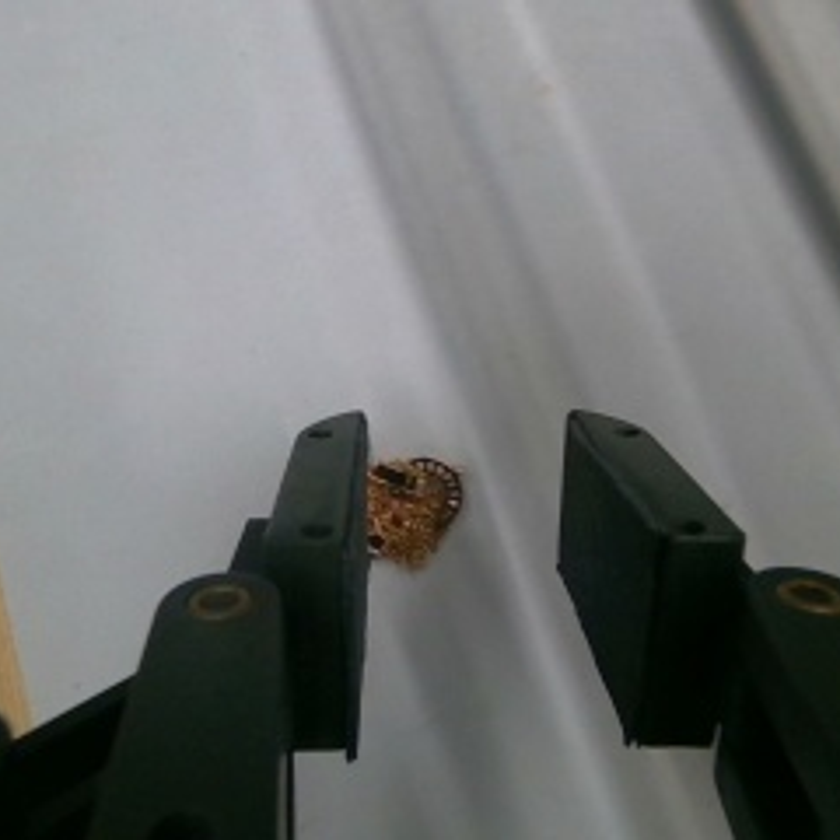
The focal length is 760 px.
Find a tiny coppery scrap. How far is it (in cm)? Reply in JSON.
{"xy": [414, 488], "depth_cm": 12.9}
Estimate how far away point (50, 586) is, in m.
0.127
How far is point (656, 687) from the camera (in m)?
0.075
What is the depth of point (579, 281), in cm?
13.6
